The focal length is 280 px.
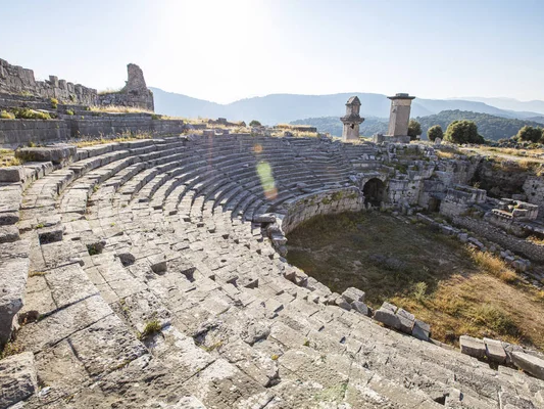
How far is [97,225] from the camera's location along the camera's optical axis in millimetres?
5367

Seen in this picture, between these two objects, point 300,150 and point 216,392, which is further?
point 300,150

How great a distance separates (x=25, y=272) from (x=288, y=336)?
2.77 m

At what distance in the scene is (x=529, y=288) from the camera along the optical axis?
9.88 m

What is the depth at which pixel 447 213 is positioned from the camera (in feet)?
53.6

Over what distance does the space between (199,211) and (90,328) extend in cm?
652

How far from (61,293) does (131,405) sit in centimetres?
147

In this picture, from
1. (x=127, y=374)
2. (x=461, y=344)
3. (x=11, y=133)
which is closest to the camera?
(x=127, y=374)

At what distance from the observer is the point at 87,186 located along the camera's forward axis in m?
6.48

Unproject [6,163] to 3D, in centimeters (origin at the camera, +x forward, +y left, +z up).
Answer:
(601, 557, 87)

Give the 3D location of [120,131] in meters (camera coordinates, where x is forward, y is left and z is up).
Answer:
(13.23, 7.01, 3.39)

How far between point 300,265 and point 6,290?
339 inches

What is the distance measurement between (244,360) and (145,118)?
48.8 feet

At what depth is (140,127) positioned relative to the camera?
46.8 feet

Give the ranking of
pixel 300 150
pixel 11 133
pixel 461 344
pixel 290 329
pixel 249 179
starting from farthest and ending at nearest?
pixel 300 150, pixel 249 179, pixel 11 133, pixel 461 344, pixel 290 329

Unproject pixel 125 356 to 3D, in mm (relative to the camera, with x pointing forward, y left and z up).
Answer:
(2149, 1108, -1143)

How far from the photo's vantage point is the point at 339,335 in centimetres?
443

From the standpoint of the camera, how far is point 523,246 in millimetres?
12418

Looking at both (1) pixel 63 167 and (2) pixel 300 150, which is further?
(2) pixel 300 150

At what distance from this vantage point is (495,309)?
819 centimetres

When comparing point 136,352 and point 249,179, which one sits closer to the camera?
point 136,352

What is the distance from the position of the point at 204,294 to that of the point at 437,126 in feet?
145

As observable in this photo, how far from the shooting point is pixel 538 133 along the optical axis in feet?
116
